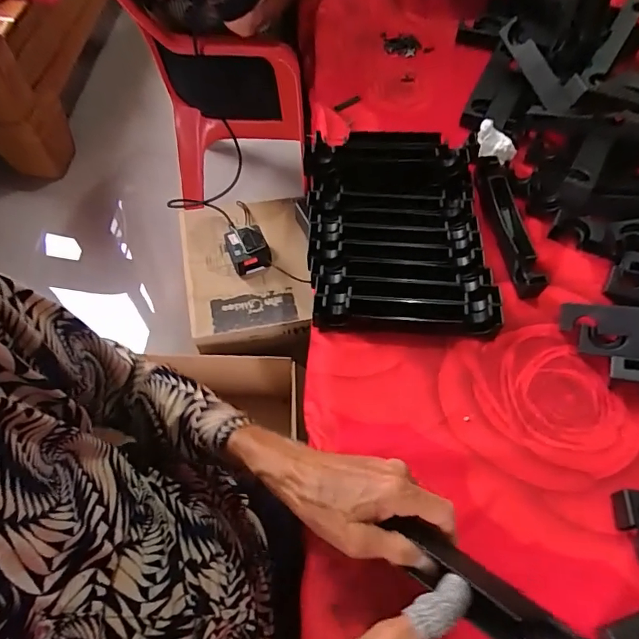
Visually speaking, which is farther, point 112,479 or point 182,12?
point 182,12

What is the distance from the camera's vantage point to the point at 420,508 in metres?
0.329

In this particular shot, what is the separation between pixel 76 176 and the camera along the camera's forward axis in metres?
1.635

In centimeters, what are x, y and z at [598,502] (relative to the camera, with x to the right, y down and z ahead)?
(24.9, 16.2, 41.6)

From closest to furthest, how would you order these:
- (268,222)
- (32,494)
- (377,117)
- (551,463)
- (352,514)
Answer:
(32,494) → (352,514) → (551,463) → (377,117) → (268,222)

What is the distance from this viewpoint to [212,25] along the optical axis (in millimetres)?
740

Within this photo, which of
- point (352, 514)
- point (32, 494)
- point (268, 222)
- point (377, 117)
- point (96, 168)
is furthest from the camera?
point (96, 168)

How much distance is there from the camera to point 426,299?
0.496m

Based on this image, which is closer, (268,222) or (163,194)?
(268,222)

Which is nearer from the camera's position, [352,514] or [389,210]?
[352,514]

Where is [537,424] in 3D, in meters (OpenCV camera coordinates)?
(0.212, 0.102, 0.455)

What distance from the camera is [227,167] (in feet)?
4.294

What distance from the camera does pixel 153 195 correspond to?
167.5 cm

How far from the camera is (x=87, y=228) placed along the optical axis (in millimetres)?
1737

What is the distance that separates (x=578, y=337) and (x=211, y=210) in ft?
2.413

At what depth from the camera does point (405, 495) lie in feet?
1.075

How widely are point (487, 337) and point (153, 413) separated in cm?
34.4

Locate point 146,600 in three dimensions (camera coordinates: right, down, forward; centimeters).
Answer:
(-12.2, 19.9, 33.1)

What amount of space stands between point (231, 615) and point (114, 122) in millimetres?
1595

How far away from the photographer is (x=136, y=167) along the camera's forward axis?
1613 millimetres

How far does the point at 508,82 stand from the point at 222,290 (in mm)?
585

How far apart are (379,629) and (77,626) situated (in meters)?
0.177

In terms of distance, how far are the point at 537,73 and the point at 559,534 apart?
0.576 m
